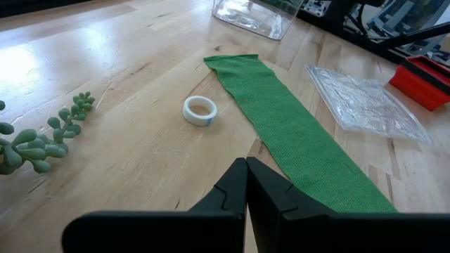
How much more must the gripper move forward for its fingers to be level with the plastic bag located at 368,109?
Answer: 25.3cm.
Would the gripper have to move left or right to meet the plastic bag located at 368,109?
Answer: The answer is right.
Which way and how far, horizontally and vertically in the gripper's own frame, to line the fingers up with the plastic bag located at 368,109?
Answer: Go 21.4cm right and 3.9cm down.
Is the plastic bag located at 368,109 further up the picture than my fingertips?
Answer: Yes.
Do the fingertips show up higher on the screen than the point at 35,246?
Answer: Yes.
